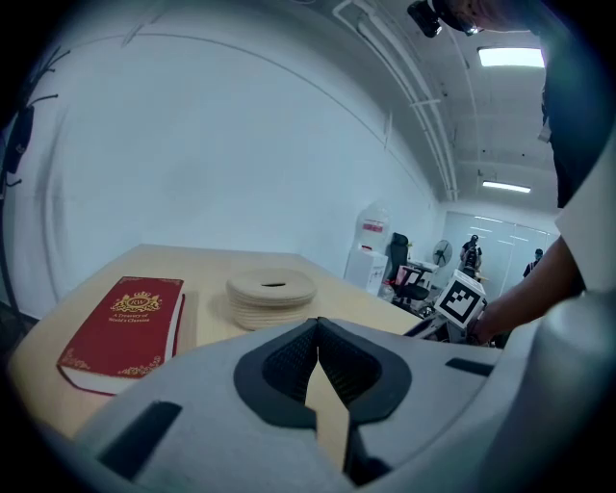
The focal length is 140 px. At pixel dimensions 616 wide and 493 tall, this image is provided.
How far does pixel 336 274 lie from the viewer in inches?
54.79

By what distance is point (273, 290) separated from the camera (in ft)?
0.95

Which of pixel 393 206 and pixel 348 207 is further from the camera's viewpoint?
pixel 393 206

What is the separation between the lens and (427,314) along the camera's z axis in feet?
5.58

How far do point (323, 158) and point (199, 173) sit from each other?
86.0cm

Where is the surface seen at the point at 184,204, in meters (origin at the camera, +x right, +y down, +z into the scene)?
(-0.675, -0.223, 0.609)

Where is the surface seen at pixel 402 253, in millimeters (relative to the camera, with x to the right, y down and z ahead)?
(1324, 105, 1918)

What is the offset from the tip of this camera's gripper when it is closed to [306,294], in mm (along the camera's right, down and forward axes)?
(-19, 50, 196)

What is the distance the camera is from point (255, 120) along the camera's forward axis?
69.0cm

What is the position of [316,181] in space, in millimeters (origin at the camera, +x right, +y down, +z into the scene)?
(33, -492, 1043)

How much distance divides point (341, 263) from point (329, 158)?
3.113 ft

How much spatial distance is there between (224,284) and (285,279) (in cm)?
22.2

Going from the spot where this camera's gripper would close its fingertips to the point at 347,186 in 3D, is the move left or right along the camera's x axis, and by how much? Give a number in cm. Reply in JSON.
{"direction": "right", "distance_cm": 31.7}

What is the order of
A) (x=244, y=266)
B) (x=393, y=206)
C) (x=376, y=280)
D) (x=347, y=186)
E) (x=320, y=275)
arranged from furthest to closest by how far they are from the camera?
(x=393, y=206) > (x=376, y=280) > (x=347, y=186) > (x=320, y=275) > (x=244, y=266)

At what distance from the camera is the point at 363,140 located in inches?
48.13

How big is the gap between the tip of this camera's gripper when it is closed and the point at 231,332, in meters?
0.24

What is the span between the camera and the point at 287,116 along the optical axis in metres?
0.79

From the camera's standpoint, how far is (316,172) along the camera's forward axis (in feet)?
3.36

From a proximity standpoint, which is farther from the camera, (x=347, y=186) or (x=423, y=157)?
(x=423, y=157)

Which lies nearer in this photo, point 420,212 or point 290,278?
point 290,278

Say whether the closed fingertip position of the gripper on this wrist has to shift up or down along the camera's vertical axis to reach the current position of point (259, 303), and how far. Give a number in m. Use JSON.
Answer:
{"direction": "down", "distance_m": 0.054}

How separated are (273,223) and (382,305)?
77.6 centimetres

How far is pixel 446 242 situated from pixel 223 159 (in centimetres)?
475.9

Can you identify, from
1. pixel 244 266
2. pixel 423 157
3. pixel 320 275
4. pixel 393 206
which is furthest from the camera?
pixel 423 157

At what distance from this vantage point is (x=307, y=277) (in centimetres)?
39.1

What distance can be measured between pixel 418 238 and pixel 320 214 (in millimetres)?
2647

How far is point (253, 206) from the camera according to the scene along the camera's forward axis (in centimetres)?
83.6
